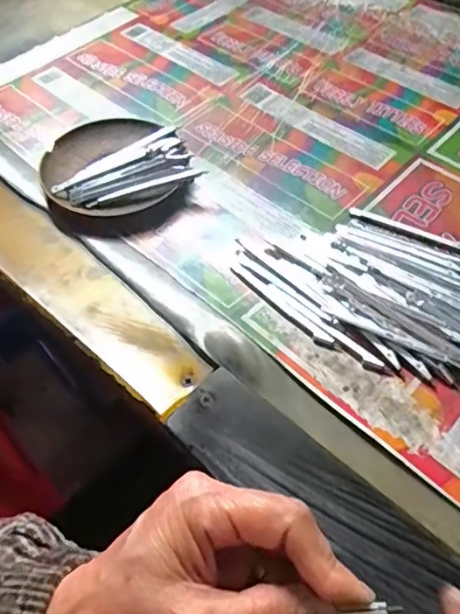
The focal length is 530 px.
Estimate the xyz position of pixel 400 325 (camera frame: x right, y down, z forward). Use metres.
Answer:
(0.105, 0.011, 0.332)

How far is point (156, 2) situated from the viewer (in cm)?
58.4

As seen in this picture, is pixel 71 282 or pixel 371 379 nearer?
pixel 371 379

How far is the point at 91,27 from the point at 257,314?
1.324 ft

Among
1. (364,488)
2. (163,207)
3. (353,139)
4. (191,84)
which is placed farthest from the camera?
(191,84)

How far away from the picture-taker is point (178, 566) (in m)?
0.209

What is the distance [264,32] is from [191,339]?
0.384 m

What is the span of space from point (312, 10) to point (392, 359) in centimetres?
43.7

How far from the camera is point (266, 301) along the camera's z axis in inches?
14.11

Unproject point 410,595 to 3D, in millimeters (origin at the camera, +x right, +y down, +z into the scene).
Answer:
(83, 131, 254)

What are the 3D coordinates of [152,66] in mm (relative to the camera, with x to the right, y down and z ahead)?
(-77, -239, 516)

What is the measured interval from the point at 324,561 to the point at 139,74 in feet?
1.500

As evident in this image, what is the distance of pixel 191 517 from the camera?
21.2 centimetres

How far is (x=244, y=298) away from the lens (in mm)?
361

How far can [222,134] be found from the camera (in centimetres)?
46.0

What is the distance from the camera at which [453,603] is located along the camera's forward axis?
0.626 feet

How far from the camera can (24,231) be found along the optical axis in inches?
15.83

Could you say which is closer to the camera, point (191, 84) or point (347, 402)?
point (347, 402)

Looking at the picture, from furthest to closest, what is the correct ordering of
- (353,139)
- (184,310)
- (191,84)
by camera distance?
1. (191,84)
2. (353,139)
3. (184,310)

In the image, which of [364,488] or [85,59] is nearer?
[364,488]

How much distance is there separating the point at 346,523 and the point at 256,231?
207 millimetres

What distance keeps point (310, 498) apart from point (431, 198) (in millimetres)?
250

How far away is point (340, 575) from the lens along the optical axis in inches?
8.24
